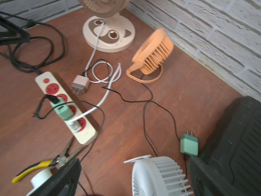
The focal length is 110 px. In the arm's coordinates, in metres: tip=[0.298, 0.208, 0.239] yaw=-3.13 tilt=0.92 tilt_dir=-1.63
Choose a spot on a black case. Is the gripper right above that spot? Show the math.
Black case: at (259, 149)
Spot straight below the gripper: (127, 161)
Error right in the image ≈ 0.311 m
Error up in the image ≈ 0.025 m
Image right, in the arm's axes = (cos(yaw), sin(yaw)) = (cos(-3.13), sin(-3.13)) = (-1.000, -0.012)
Image up, in the arm's axes = (-sin(yaw), cos(yaw)) = (0.012, -1.000)
Move = error right × image right + error up × image up = 0.311 × (-1.000, -0.012) + 0.025 × (0.012, -1.000) = (-0.311, -0.029) m
Goal = tip + move = (0.298, 0.208) + (-0.311, -0.029) = (-0.013, 0.179) m
Distance to move = √((-0.311)² + (-0.029)²) = 0.312 m
Lined up (within 0.02 m)? 0.312 ≥ 0.02, so no
